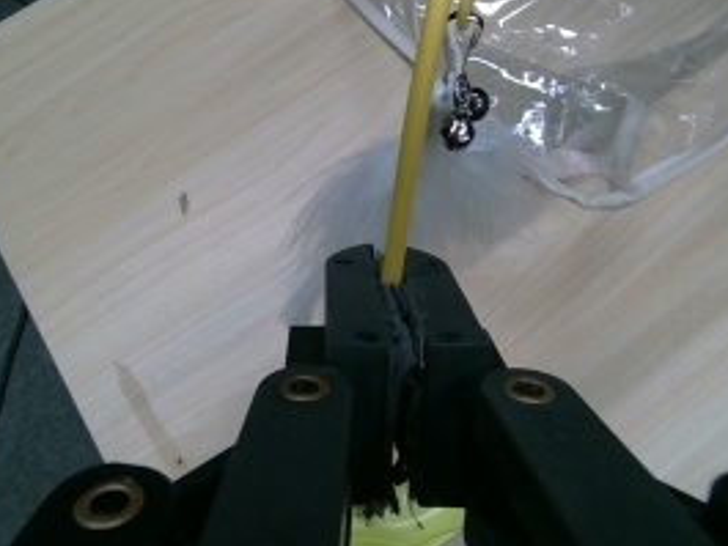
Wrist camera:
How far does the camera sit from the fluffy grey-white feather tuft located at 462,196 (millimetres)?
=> 353
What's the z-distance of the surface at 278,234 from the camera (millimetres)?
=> 352
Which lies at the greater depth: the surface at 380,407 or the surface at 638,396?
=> surface at 638,396
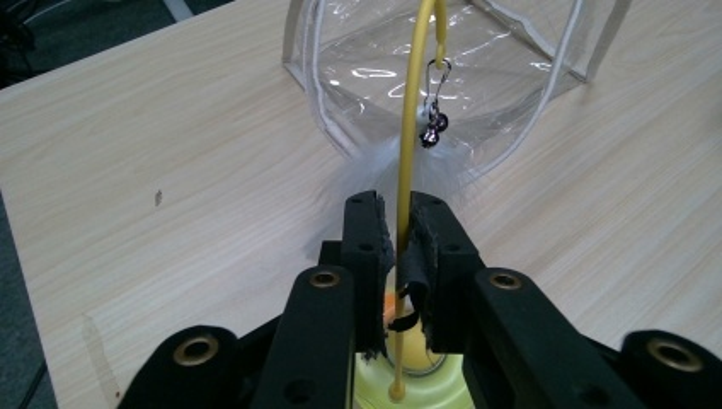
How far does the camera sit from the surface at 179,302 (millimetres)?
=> 276
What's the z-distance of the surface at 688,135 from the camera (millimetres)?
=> 354
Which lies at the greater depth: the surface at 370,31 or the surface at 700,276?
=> surface at 370,31
